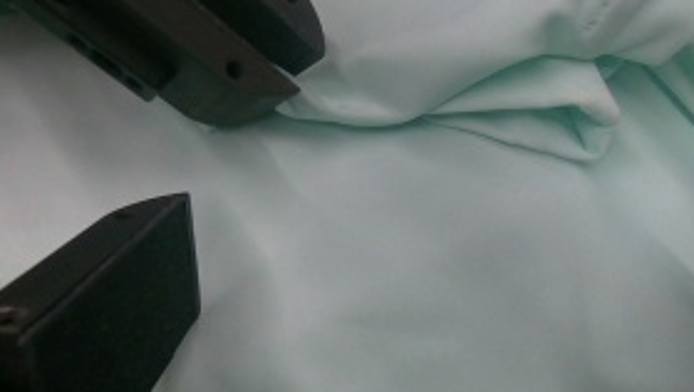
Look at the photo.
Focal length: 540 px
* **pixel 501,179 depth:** 10.3 centimetres
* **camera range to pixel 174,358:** 8.8 centimetres
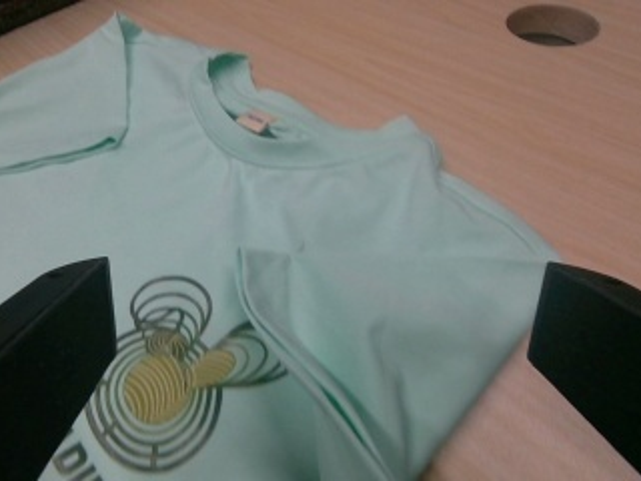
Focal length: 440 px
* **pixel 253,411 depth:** 13.6 centimetres
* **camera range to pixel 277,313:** 15.6 centimetres
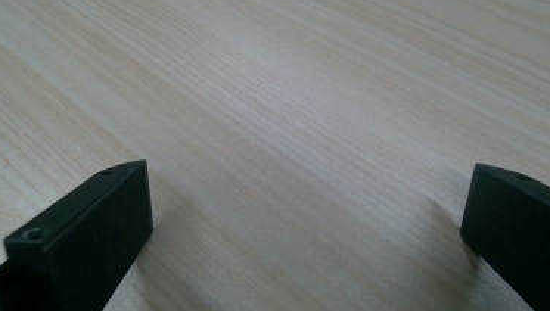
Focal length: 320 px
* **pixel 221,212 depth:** 9.9 centimetres
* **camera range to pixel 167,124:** 11.3 centimetres
